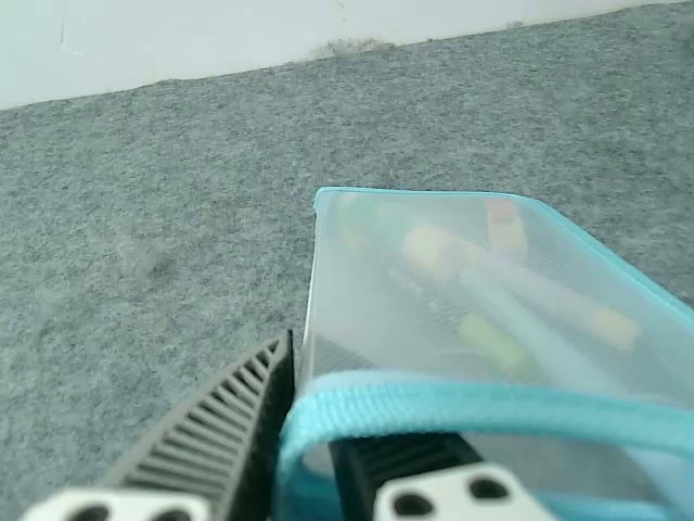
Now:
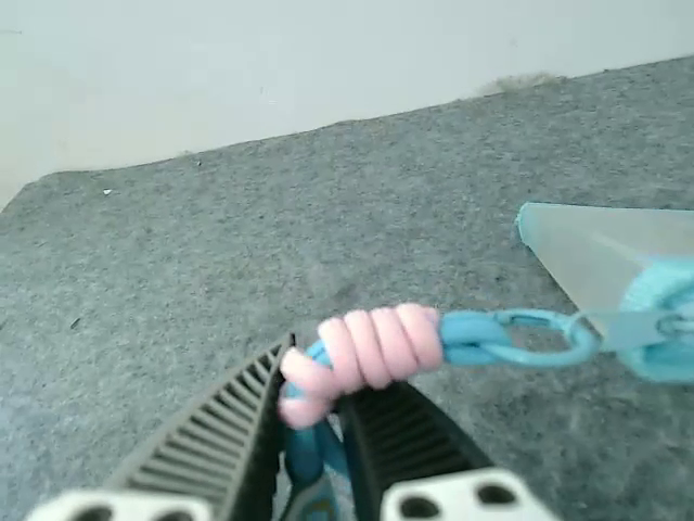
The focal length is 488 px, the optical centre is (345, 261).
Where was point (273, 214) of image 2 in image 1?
[80, 184]
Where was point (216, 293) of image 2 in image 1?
[3, 280]
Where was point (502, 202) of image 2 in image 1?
[332, 167]
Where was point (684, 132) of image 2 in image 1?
[496, 100]
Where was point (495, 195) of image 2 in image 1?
[325, 160]
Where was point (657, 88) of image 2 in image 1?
[474, 58]
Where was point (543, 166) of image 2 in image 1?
[372, 131]
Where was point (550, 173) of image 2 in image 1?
[378, 138]
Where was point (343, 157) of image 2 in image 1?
[165, 120]
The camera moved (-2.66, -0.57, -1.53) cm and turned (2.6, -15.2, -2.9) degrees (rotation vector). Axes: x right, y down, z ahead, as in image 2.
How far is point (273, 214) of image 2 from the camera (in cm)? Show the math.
In image 1: (80, 184)
Lens distortion: small
Corrected for the turn = (80, 184) rotated by (-2.6, 15.2, 2.9) degrees = (234, 204)
Disparity in x = 234 - 273 = -39 px
Pixels from centre = 234 - 345 = -111 px
Depth = (focal length * move right - pixels from centre * move ahead) / disparity = (488 * (-2.66) - (-111) * (-1.53)) / (-39) = (-1298.08 - 169.83) / (-39) = -1467.91 / (-39) = 37.6 cm
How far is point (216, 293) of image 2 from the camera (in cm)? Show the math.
In image 1: (3, 280)
Lens distortion: small
Corrected for the turn = (3, 280) rotated by (-2.6, 15.2, 2.9) degrees = (168, 286)
Disparity in x = 168 - 216 = -48 px
Pixels from centre = 168 - 345 = -177 px
Depth = (focal length * move right - pixels from centre * move ahead) / disparity = (488 * (-2.66) - (-177) * (-1.53)) / (-48) = (-1298.08 - 270.81) / (-48) = -1568.89 / (-48) = 32.7 cm
